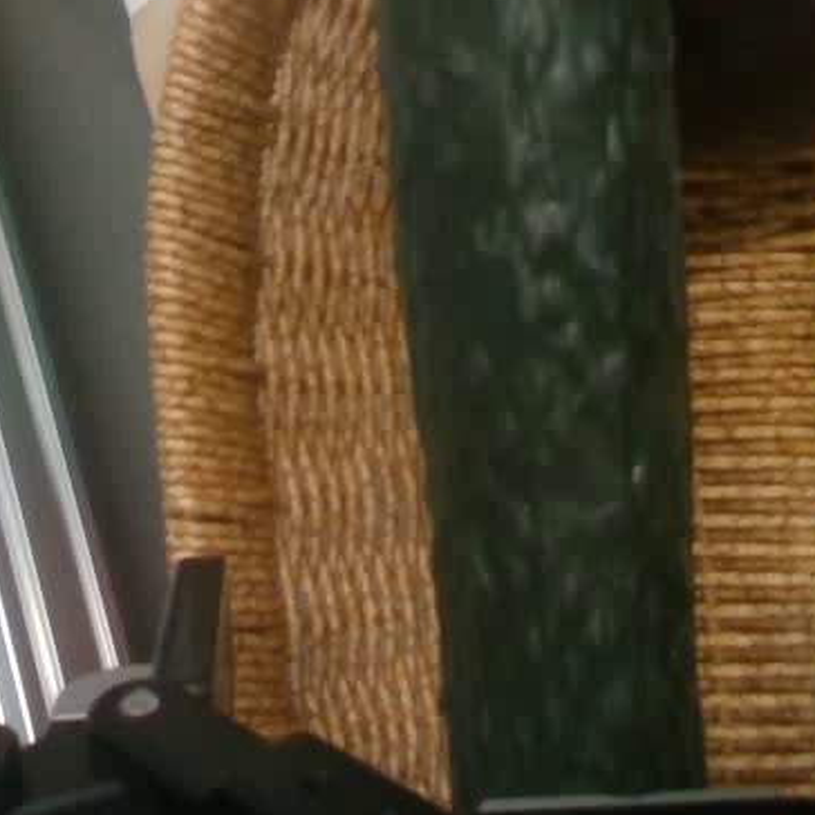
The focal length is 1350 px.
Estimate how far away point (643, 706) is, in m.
0.173
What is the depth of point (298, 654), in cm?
26.1
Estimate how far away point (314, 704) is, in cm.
26.0
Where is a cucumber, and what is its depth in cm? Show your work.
Position in the image: (525, 1)
Endpoints: (407, 314), (684, 302)
Apparent span = sqrt((684 - 407)^2 + (314 - 302)^2) = 277 px
True span ≈ 3.6 cm
Distance = focal length * true span / apparent span = 1350 * 3.6 / 277 = 17.5 cm
